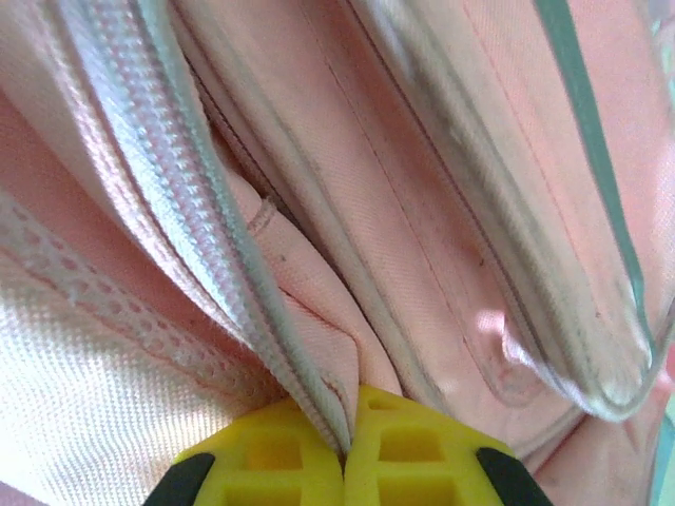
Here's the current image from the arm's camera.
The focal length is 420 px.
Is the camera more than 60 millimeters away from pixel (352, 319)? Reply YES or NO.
YES.

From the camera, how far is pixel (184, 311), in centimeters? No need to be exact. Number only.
7

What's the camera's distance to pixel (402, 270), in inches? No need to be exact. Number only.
4

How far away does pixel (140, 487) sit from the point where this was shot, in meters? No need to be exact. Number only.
0.08

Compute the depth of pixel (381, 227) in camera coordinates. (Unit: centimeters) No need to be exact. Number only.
9

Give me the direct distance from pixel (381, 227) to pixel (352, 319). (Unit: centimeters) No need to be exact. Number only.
2

